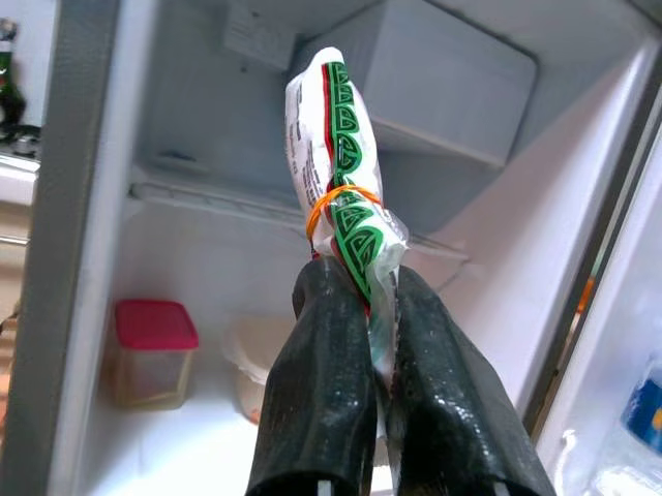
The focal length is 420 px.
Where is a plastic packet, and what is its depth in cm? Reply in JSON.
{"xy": [329, 138], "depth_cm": 11.7}
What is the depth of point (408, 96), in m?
0.36
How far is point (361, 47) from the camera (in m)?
0.36
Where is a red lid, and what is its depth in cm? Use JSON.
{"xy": [148, 324], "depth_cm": 36.3}
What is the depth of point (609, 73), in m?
0.35
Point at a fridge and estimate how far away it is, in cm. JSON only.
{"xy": [163, 200], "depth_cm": 31.8}
